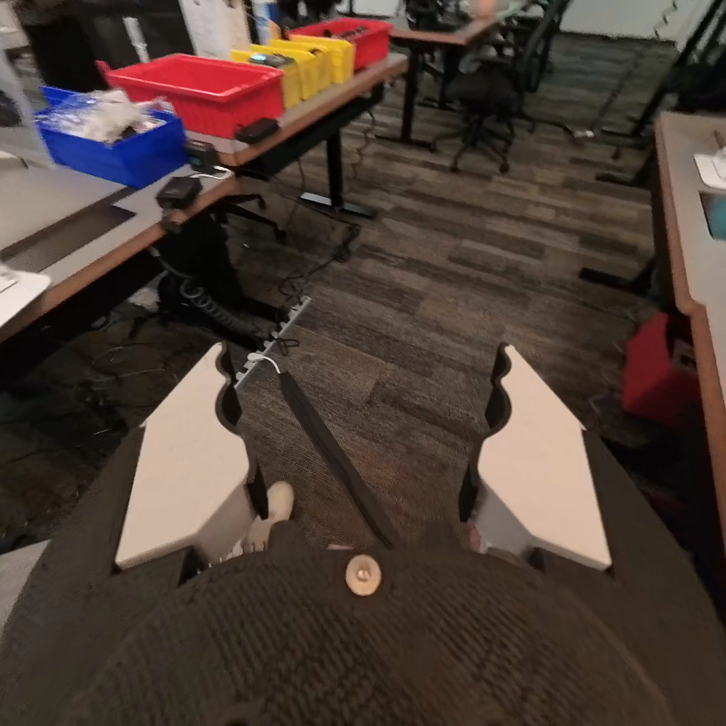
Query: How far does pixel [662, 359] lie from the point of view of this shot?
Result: 108.0cm
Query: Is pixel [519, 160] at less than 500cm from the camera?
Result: yes
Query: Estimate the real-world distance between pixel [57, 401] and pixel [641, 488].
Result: 224.0cm
